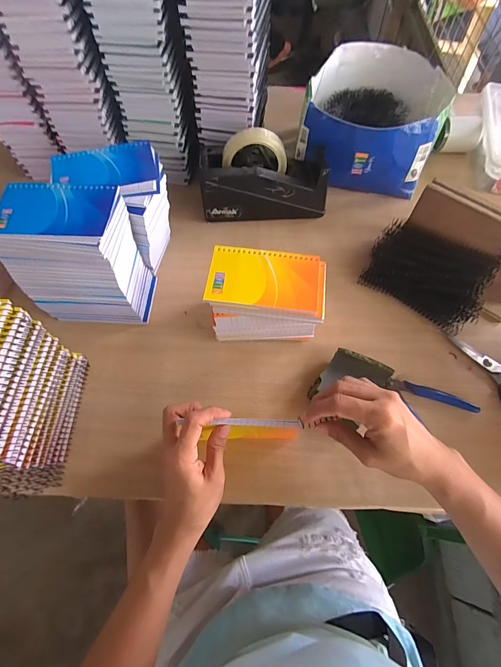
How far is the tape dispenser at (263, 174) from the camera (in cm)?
54.9
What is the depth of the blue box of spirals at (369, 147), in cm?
59.8
